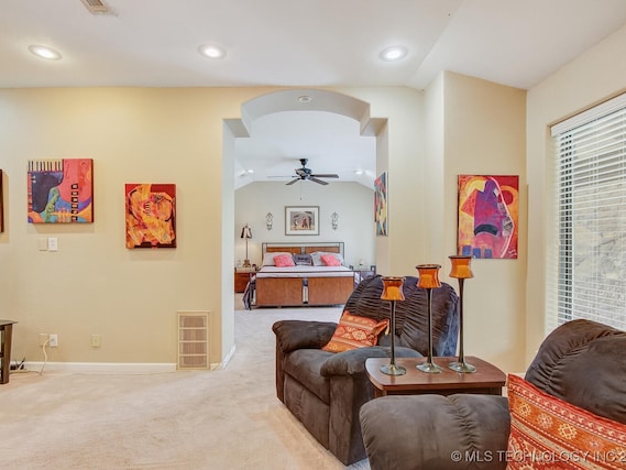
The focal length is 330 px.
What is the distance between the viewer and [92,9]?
6.25 feet

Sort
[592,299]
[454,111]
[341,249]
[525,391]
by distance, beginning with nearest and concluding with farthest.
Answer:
[525,391] → [592,299] → [454,111] → [341,249]

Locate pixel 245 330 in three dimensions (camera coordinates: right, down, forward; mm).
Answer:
(-909, 1286, 4409)

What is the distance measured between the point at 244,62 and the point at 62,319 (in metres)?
2.82

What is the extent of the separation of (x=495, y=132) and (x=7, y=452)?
3.95 m

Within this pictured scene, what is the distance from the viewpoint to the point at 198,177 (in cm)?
305

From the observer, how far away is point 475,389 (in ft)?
4.92

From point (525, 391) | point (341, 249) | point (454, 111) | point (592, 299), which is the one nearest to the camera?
point (525, 391)

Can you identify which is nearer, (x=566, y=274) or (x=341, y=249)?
(x=566, y=274)

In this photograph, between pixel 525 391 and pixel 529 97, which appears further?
pixel 529 97

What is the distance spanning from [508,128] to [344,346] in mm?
2175

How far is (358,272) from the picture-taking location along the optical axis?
7.07m

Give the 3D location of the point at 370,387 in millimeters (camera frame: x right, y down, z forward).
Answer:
(293, 793, 1728)

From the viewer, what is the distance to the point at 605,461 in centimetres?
87

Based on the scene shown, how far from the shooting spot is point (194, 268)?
3.05 meters

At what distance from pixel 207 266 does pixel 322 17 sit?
2.20 meters

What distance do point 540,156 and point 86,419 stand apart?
3.78m

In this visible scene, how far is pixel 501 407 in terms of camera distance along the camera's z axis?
1.21 meters

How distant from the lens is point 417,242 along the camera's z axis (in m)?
3.09

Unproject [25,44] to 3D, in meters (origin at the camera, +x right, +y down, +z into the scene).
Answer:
(-2.05, -1.36, 2.28)

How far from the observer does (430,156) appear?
295 centimetres

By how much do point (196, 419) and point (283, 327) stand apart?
0.84 meters

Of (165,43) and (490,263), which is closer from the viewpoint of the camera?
(165,43)
